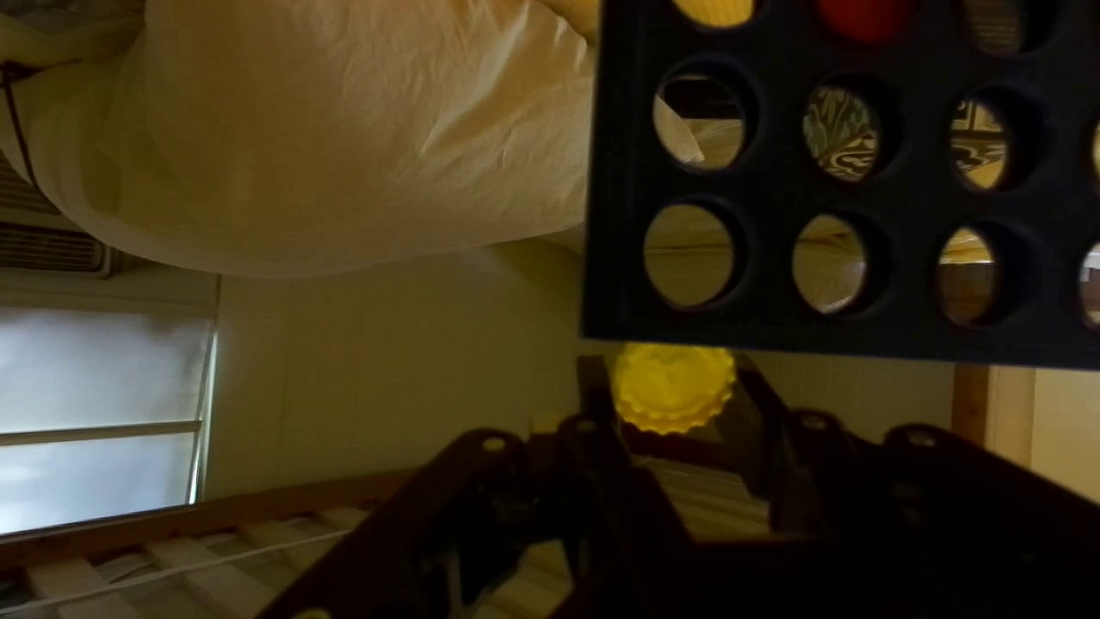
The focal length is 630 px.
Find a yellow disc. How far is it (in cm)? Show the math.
Position in the image: (670, 379)
Edges: (612, 386), (730, 393)
Size in the image = √((730 - 612)² + (393 - 386)²) = 118 px
Real size ≈ 2.9 cm
Distance from the camera = focal length × real size / size in the image = 630 × 2.9 / 118 = 15.5 cm
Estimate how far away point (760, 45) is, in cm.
14.4
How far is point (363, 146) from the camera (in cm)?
39.4
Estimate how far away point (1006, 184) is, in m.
0.155
